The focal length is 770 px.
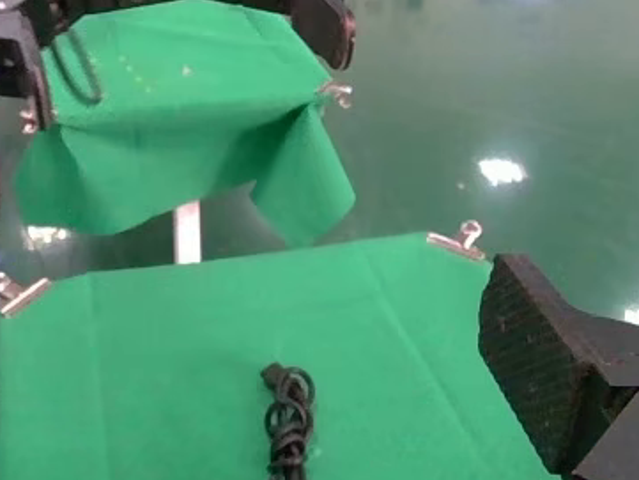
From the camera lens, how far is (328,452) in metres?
0.687

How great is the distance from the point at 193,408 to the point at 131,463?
84 millimetres

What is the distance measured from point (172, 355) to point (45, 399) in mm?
134

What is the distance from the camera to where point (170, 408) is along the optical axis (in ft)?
2.327

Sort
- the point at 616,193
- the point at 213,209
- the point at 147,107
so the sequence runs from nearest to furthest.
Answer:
the point at 147,107
the point at 213,209
the point at 616,193

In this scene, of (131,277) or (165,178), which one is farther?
(165,178)

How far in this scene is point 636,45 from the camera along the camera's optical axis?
2.846m

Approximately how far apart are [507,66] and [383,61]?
0.394 metres

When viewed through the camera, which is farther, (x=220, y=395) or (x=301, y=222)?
(x=301, y=222)

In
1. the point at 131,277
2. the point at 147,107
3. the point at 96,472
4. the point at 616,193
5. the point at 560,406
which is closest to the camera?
the point at 560,406

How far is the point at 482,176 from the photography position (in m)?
2.071

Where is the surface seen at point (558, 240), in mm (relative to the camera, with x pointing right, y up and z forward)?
(528, -1, 1863)

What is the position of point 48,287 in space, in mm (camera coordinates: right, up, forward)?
(-305, -54, 833)

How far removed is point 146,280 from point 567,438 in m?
0.770

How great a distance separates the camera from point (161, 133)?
130.8cm

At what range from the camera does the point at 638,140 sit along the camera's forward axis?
227.7 cm

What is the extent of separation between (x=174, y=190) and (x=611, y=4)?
2.377 metres

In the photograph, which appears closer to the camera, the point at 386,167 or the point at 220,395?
the point at 220,395

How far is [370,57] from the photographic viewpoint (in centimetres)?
264.8

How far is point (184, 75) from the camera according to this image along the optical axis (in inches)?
52.57

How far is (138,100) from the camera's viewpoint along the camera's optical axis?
4.101ft

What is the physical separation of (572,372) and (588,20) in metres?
3.148

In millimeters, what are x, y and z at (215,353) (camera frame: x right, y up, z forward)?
(-108, -115, 775)
